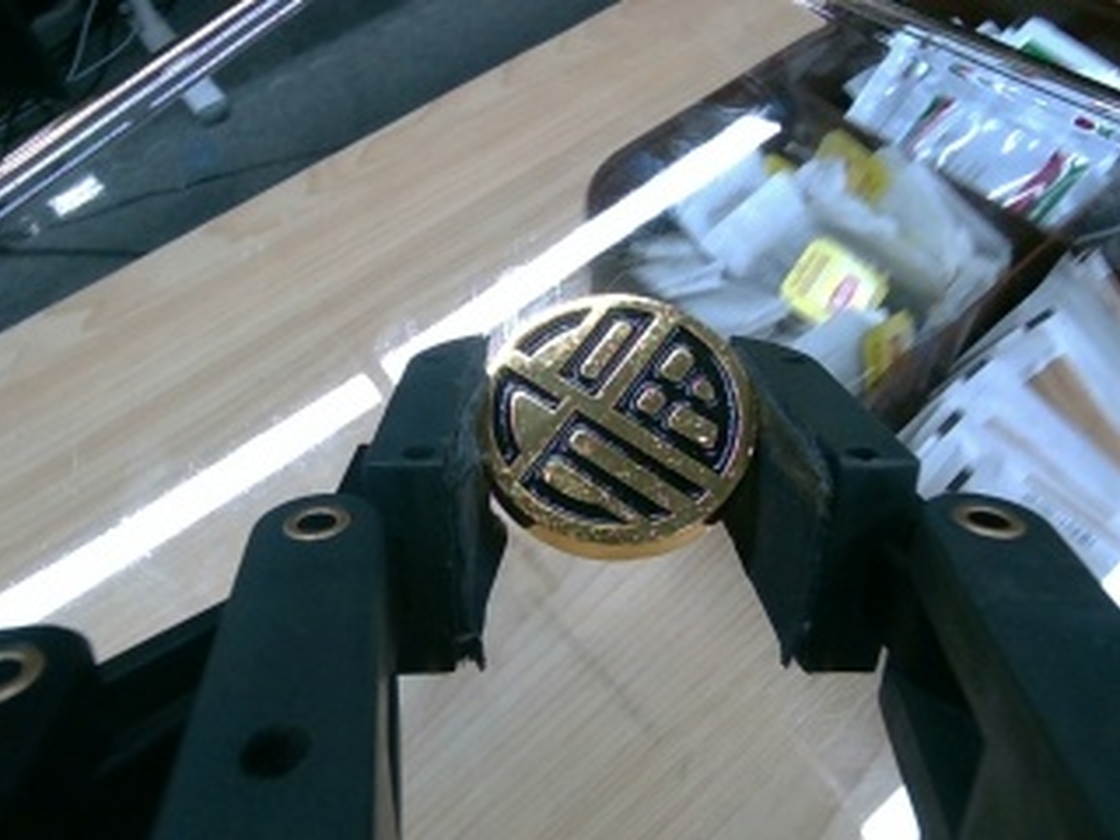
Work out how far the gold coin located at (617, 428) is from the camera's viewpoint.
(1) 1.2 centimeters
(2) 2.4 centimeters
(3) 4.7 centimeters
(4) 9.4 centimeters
4
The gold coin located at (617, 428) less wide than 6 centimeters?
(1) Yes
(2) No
1
